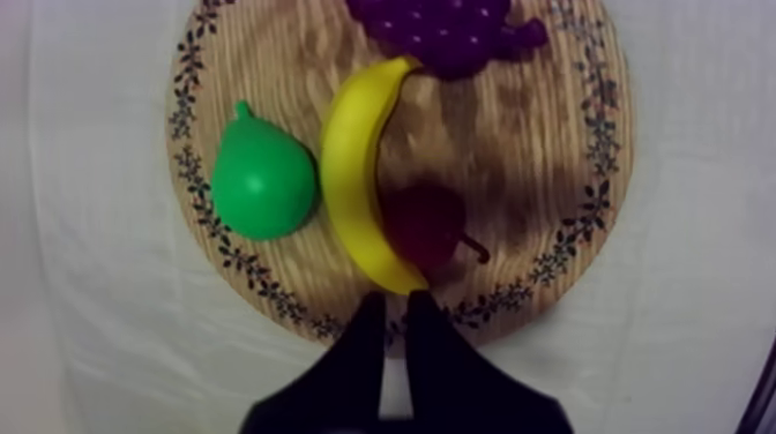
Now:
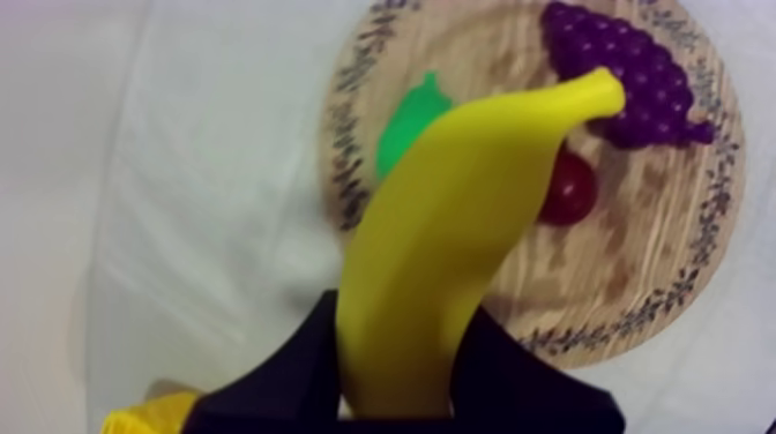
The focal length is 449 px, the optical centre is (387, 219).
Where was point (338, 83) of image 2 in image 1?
[172, 132]
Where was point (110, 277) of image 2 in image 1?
[81, 371]
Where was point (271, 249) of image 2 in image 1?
[183, 304]
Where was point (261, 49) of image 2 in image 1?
[111, 125]
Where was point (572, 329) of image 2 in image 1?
[484, 295]
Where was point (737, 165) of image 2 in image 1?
[608, 45]
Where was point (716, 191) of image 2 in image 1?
[594, 83]
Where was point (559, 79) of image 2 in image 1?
[366, 34]
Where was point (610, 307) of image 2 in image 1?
[518, 257]
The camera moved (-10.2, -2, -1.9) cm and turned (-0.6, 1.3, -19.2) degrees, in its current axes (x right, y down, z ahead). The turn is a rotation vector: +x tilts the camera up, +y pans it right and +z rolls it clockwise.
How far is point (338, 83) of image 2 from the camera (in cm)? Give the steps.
Same point in image 1: (172, 132)
Lens distortion: too large to triangulate
Depth ≈ 32.3 cm
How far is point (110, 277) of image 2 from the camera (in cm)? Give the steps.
Same point in image 1: (81, 371)
Lens distortion: too large to triangulate
Depth ≈ 43.4 cm
